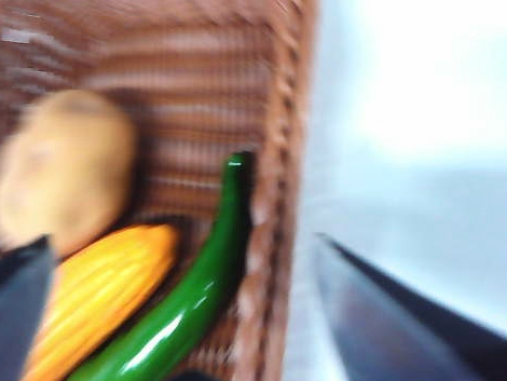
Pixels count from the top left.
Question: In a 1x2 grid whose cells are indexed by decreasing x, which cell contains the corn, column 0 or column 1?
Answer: column 1

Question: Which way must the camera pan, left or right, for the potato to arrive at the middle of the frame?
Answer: left

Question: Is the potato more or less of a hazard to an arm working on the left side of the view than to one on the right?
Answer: more

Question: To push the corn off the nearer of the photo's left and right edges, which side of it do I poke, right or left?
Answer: right

